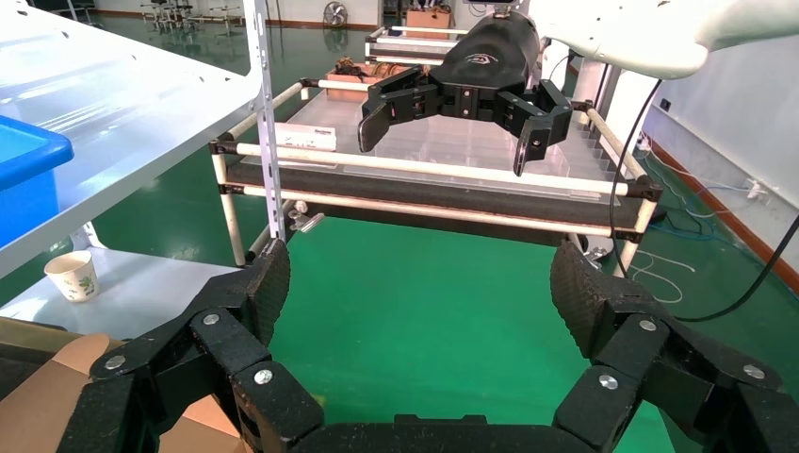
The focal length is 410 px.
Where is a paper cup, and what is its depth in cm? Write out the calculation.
Location: (73, 276)
Edge pixels: (65, 254), (76, 302)
Size in the image = √((76 − 65)² + (302 − 254)²) = 49 px
Real size ≈ 9.6 cm
Distance = focal length × real size ÷ size in the image = 410 × 9.6 ÷ 49 = 80.3 cm
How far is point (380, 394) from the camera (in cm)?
51.6
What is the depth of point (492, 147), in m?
1.120
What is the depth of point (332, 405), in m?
0.500
